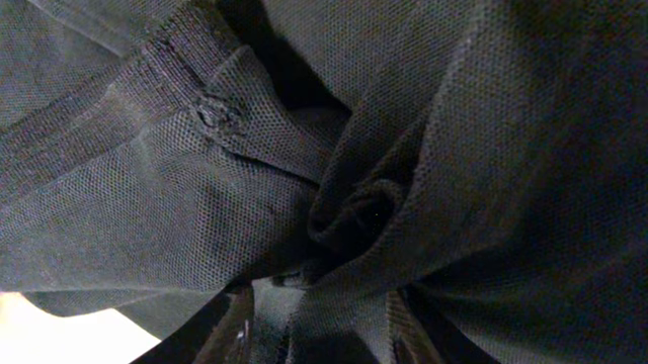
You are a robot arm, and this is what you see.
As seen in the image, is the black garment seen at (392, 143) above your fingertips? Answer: yes
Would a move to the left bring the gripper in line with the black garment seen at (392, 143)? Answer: no
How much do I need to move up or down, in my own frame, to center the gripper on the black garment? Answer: up by 2 inches
